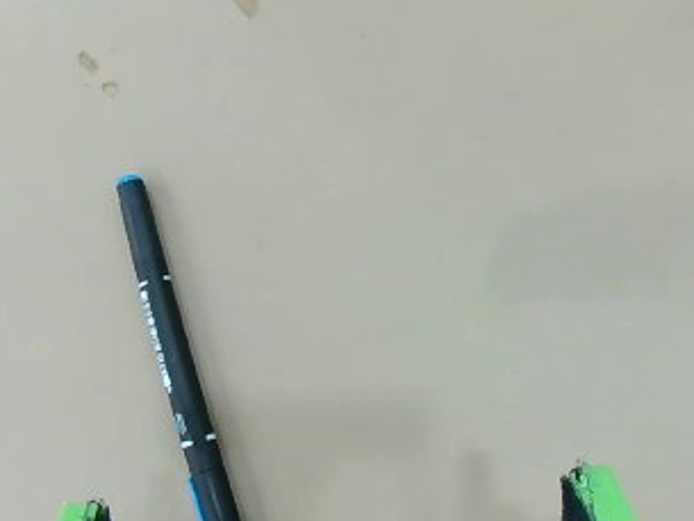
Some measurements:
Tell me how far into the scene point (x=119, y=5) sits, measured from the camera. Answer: 27 cm
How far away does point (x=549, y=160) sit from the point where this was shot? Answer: 25 cm
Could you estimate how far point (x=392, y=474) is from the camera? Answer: 24 cm
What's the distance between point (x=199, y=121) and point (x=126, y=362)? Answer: 8 cm
